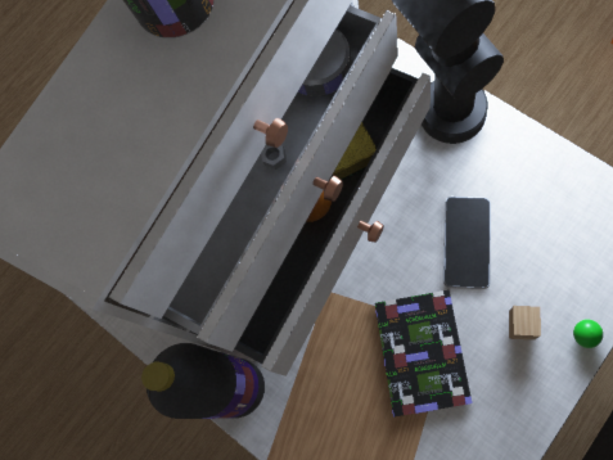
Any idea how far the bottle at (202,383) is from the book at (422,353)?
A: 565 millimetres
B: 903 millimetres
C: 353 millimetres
C
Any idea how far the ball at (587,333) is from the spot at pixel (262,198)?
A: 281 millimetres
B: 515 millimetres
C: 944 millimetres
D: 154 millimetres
B
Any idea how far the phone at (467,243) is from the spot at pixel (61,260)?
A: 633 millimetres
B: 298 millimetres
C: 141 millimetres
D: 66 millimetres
A
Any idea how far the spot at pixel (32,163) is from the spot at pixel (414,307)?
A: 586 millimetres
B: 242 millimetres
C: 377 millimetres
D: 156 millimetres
A
